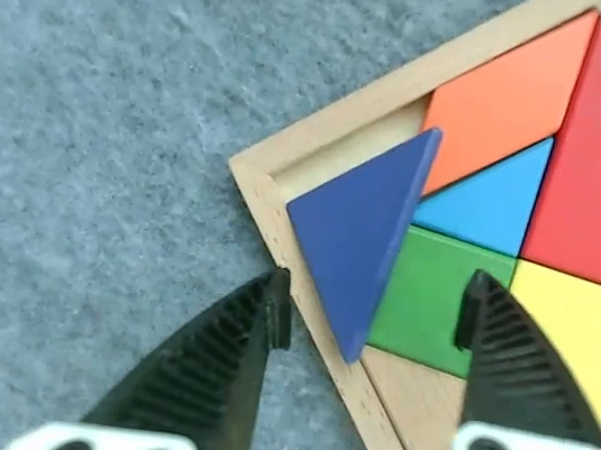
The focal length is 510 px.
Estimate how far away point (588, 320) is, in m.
0.135
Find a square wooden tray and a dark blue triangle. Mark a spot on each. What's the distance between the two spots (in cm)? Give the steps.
Square wooden tray: at (325, 125), depth ≈ 14.3 cm
Dark blue triangle: at (358, 227), depth ≈ 13.7 cm
Gap across the image ≈ 3.0 cm
Depth gap = 14.3 - 13.7 = 0.6 cm
Straight-line distance = √(gap across the image² + depth gap²) = √(3.0² + 0.6²) = 3.1 cm
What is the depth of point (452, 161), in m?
0.139
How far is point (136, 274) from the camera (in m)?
0.156
